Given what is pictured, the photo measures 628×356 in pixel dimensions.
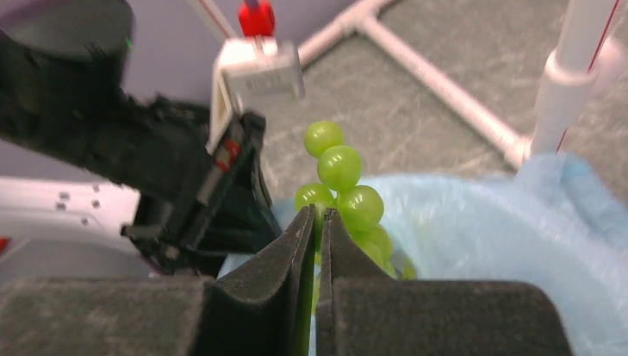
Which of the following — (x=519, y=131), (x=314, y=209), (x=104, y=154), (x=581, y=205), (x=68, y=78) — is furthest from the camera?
(x=519, y=131)

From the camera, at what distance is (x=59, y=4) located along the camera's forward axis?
0.166 m

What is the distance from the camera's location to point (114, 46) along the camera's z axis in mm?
178

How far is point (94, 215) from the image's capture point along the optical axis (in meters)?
0.360

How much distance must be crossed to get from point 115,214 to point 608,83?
16.73 inches

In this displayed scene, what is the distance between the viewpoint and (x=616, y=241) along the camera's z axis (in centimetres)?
28.3

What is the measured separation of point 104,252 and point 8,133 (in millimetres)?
416

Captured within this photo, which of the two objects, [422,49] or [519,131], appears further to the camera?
[422,49]

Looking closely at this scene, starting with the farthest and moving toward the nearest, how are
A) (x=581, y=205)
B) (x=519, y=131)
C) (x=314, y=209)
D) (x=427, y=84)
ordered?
(x=427, y=84) > (x=519, y=131) > (x=581, y=205) > (x=314, y=209)

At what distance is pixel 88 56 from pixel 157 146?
0.070m

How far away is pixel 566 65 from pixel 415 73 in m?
0.263

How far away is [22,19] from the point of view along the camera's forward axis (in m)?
0.157

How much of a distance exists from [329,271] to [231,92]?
154mm

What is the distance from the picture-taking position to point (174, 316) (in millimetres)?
32

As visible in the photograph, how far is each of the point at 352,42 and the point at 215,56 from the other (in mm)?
223

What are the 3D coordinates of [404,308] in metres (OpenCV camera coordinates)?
(0.008, 0.011, 0.032)

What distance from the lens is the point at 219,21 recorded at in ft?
1.554

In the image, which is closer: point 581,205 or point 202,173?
point 202,173

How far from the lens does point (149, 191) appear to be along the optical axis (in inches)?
9.47

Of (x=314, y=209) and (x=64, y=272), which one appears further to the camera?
(x=64, y=272)

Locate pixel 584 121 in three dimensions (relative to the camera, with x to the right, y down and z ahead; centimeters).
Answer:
(30.1, -6.3, 39.5)

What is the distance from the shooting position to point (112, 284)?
3.5 cm

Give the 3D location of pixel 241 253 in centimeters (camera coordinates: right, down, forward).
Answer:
(-5.6, 5.9, 29.5)
